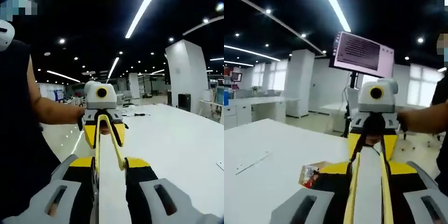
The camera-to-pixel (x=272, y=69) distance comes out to 5.44 m.
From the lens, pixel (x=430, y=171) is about 1.32 m away.
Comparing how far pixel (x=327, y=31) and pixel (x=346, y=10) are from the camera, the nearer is pixel (x=346, y=10).
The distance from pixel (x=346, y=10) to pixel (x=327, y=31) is 1.12 m.
